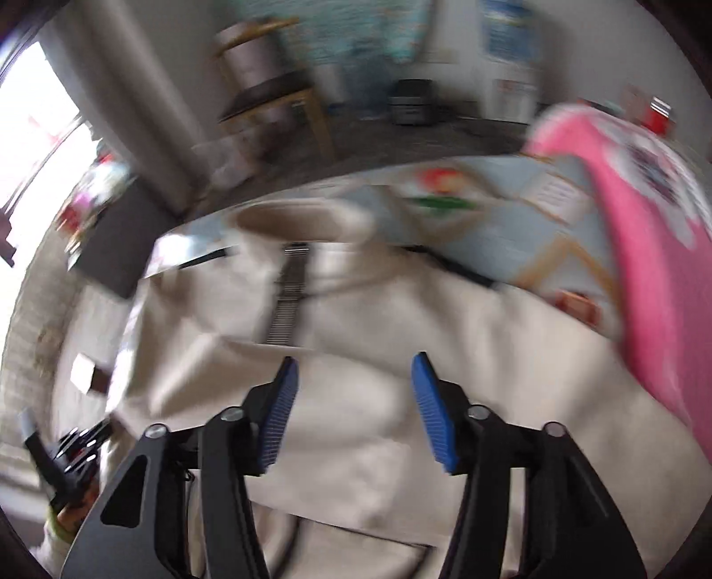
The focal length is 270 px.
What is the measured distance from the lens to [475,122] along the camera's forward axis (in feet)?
3.65

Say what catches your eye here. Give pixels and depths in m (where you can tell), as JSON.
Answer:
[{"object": "pink garment", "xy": [645, 276]}, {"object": "jacket", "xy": [356, 312], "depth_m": 0.257}]

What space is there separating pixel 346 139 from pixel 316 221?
3.915 ft

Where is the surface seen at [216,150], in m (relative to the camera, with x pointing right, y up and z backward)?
(-0.694, 0.740, -1.138)

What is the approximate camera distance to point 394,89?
42.31 inches

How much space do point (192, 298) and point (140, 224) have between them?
1199mm

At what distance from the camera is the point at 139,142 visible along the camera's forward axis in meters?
0.94

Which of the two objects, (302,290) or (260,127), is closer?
(302,290)

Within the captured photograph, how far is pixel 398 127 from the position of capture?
3.943 ft

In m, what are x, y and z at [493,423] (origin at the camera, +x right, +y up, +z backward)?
(0.043, -0.040, -0.070)

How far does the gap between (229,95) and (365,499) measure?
1817mm

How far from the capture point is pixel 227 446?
0.06 meters

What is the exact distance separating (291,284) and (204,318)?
0.410ft

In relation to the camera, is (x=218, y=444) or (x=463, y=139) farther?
(x=463, y=139)

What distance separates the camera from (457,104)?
1231 millimetres

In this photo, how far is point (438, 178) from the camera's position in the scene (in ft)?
1.00

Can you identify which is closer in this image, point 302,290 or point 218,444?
point 218,444

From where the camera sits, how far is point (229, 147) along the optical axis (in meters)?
1.15
